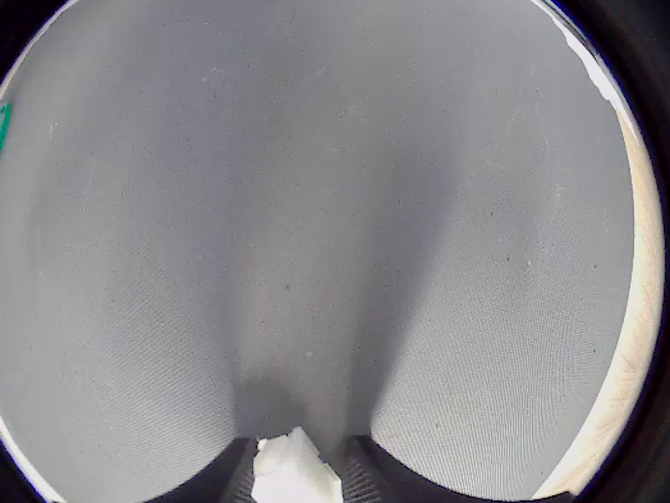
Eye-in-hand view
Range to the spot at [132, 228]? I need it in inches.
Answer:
Roughly 2.8 inches.
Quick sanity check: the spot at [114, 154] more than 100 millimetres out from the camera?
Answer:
No.
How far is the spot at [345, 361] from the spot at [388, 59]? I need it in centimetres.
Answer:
Roughly 7.1 centimetres.
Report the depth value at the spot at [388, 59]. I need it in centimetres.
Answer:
Roughly 7.4 centimetres.
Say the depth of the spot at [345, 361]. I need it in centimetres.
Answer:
Roughly 7.5 centimetres.
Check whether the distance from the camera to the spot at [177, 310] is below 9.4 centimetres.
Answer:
Yes.
